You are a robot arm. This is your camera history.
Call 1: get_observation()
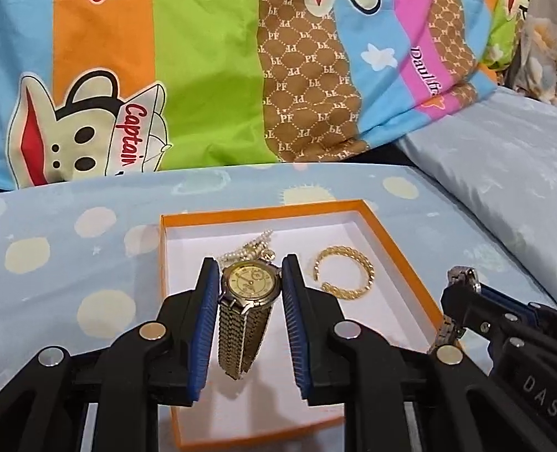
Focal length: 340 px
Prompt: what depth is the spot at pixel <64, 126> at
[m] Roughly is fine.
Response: That's 0.34 metres.

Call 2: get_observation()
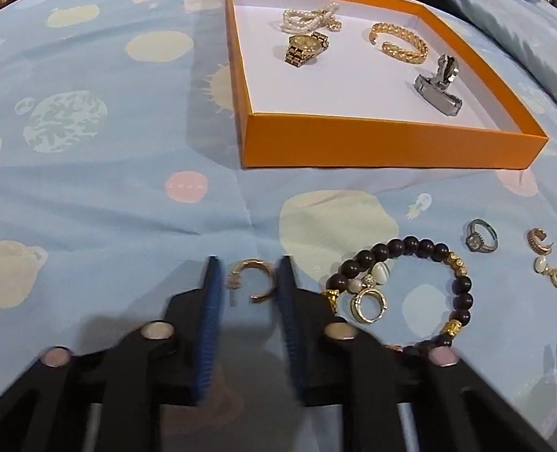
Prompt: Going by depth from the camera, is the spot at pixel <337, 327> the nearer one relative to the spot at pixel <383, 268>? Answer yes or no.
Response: Yes

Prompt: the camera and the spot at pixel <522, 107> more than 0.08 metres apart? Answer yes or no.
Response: Yes

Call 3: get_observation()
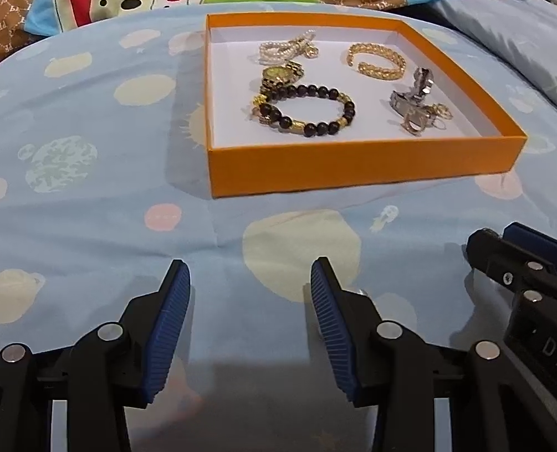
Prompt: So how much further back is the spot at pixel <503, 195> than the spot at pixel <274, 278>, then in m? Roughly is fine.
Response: 0.04 metres more distance.

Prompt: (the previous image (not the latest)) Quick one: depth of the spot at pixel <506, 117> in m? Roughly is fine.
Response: 0.21 metres.

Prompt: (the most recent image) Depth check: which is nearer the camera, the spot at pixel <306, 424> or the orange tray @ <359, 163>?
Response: The spot at pixel <306, 424>, I think.

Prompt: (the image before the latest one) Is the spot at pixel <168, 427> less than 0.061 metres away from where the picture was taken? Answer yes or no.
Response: No

